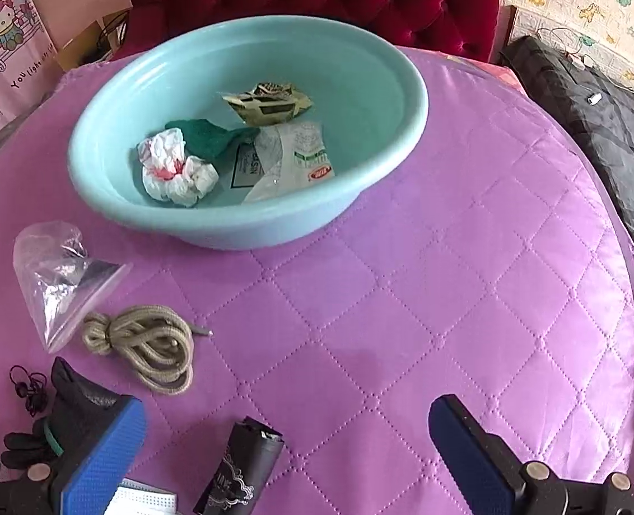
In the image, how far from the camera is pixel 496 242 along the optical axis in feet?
0.840

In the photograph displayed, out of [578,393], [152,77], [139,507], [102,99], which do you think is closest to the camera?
[139,507]

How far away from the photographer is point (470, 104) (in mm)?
350

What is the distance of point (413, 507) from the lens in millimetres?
166

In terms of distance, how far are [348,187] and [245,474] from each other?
0.166 meters

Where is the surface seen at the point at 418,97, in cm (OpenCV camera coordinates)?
(6.9, -10.9, 20.8)

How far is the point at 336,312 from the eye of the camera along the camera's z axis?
234mm

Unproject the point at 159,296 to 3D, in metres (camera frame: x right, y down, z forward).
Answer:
(-0.121, 0.028, 0.245)

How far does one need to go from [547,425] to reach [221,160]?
350mm

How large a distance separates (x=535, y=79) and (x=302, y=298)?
119.3cm

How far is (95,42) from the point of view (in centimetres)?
99.3

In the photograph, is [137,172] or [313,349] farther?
[137,172]

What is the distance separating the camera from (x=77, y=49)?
91.6cm

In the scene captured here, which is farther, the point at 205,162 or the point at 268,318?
the point at 205,162

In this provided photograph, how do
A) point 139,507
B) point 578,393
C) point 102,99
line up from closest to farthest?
point 139,507 → point 578,393 → point 102,99

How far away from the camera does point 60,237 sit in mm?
231

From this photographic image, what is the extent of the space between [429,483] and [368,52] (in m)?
0.332

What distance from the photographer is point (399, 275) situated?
24.5 cm

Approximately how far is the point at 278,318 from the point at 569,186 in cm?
32.2

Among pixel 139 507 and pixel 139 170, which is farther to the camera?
pixel 139 170

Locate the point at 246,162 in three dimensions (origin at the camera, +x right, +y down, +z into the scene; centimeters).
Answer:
(-6.3, -8.8, 30.5)

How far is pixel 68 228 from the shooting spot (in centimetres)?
24.0

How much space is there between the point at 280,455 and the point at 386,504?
0.075 meters
